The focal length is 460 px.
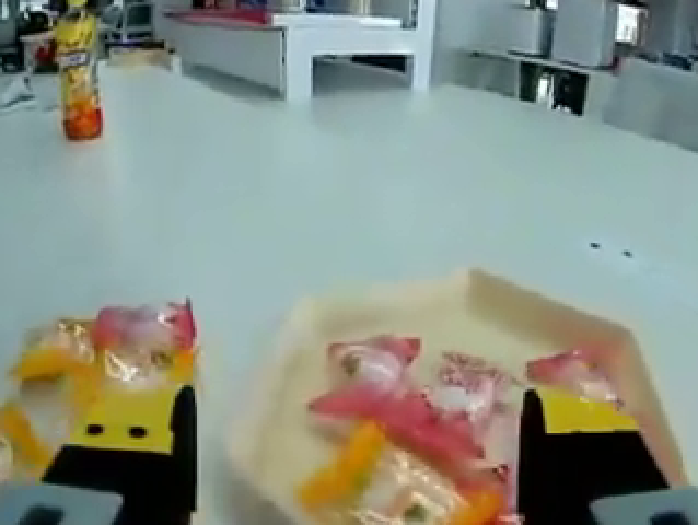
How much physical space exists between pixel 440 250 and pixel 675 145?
2.494ft

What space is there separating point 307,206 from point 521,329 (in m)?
0.242

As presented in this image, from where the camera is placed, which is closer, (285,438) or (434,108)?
(285,438)

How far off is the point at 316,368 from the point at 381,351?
0.118 feet

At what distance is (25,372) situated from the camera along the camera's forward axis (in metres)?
0.199

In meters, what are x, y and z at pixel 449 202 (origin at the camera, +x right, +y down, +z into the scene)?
(0.104, -0.061, 0.466)

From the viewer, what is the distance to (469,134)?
701 mm

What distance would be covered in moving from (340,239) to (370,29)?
0.675 meters

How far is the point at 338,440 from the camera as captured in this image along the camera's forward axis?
200 mm

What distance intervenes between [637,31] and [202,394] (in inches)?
227.07

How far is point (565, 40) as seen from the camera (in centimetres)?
203.3

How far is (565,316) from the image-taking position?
0.253 meters

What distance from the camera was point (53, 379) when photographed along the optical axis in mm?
216

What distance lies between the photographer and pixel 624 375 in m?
0.210

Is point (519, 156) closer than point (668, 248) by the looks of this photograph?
No

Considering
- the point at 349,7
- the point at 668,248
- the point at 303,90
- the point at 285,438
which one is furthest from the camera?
the point at 349,7

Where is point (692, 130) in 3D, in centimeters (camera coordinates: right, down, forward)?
(73.3, -24.2, 75.2)

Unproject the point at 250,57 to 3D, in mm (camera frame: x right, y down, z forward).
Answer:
(-212, -427, 891)

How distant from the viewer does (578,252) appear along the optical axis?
379 mm

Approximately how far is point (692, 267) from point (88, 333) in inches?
19.19

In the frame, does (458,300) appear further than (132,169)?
No

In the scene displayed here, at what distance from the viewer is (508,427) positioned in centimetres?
21.2

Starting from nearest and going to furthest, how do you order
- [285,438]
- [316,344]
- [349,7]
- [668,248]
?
[285,438] → [316,344] → [668,248] → [349,7]
